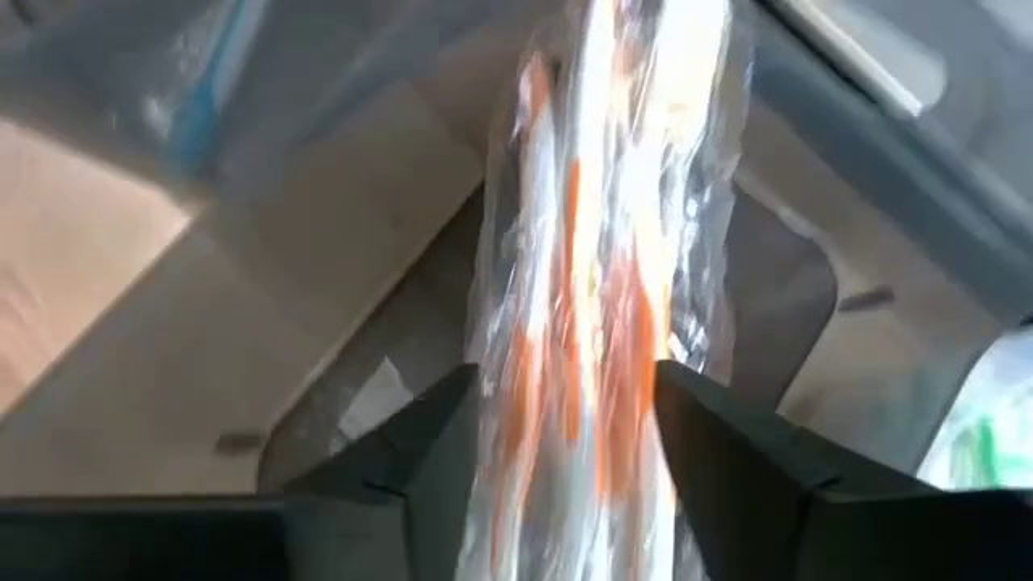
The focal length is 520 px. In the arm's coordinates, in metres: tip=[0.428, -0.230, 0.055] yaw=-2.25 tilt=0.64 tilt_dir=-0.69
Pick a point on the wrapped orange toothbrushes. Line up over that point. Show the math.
Wrapped orange toothbrushes: pixel (549, 436)
Spot straight below the gripper: (574, 378)
Gap right in the picture ~ -0.005 m
Gap up in the picture ~ -0.012 m
Picture right, in the arm's axes = (cos(yaw), sin(yaw)) = (cos(-2.25), sin(-2.25)) = (-0.628, -0.778)
Picture up, in the arm's axes = (-sin(yaw), cos(yaw)) = (0.778, -0.628)
Move = gap right * picture right + gap up * picture up = -0.005 * (-0.628, -0.778) + (-0.012) * (0.778, -0.628) = (-0.006, 0.011) m
New position = tip + move = (0.428, -0.230) + (-0.006, 0.011) = (0.422, -0.219) m
Length of the move = sqrt((-0.006)**2 + 0.011**2) = 0.013 m
Lined up before moving (within 0.02 m)? 0.013 < 0.02, so yes
